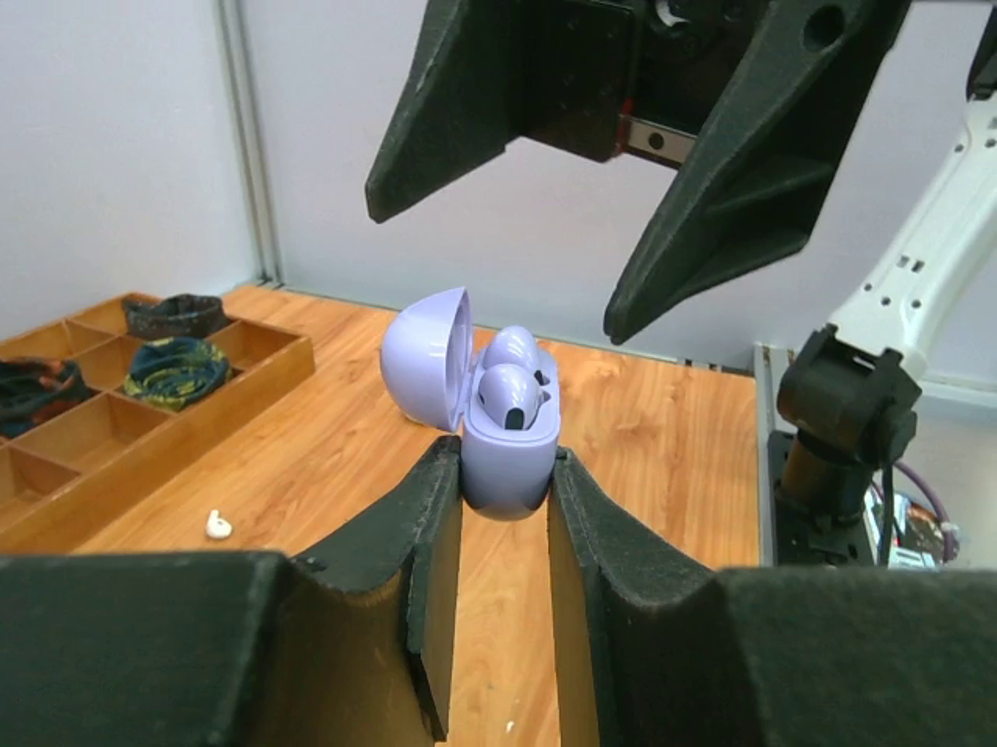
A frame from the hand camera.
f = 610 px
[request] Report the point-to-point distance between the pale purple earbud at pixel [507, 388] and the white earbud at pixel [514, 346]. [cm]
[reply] 1.5 cm
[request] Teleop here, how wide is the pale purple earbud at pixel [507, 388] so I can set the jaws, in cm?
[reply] 1.3 cm
